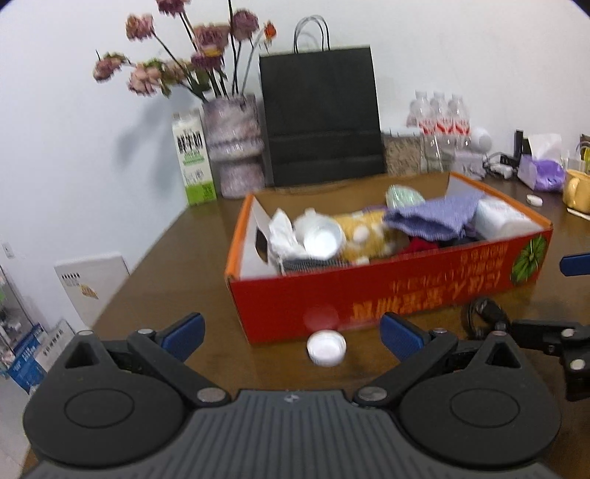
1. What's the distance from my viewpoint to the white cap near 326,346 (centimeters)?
Approximately 20.1 cm.
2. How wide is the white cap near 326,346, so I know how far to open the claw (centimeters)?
Approximately 3.0 cm.
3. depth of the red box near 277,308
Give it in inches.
Approximately 7.9 in.
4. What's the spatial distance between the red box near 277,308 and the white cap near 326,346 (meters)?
Approximately 0.049 m.
